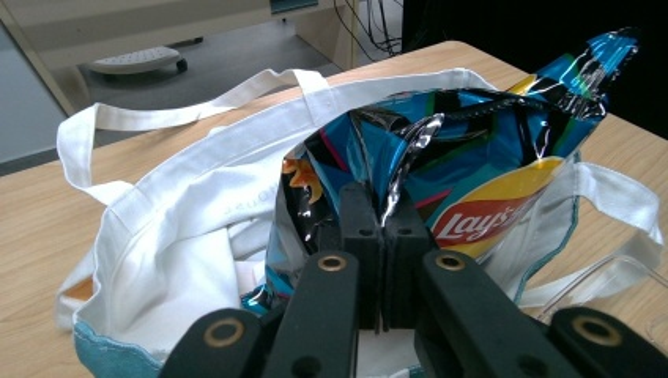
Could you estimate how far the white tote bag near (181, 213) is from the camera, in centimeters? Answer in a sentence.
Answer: The z-distance from the camera to the white tote bag near (181, 213) is 25.8 cm.
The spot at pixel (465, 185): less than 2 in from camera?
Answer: No
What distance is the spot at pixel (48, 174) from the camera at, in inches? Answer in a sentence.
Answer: Measured from the camera, the spot at pixel (48, 174) is 14.0 in away.
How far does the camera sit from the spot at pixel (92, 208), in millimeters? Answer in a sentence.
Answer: The estimated depth of the spot at pixel (92, 208) from the camera is 322 mm.
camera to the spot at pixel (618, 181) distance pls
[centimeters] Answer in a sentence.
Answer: From the lens, the spot at pixel (618, 181) is about 18.7 cm away.
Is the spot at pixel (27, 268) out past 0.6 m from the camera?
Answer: No
